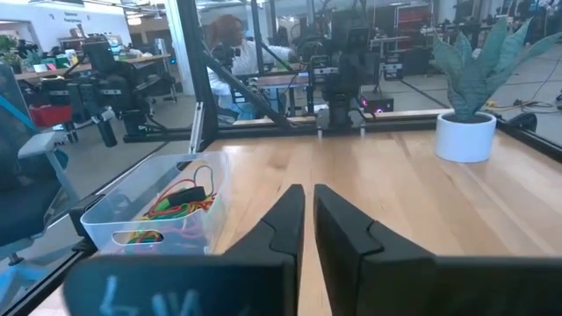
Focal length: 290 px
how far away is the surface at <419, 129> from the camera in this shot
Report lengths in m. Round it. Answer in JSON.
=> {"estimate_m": 0.74}
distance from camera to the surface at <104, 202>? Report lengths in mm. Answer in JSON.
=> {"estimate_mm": 400}
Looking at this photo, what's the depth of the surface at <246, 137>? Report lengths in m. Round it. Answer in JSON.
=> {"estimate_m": 0.81}
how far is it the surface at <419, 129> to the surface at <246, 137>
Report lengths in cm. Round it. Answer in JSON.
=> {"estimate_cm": 46}
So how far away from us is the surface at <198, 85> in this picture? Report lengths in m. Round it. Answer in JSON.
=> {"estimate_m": 0.76}
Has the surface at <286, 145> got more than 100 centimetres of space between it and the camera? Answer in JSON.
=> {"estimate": false}
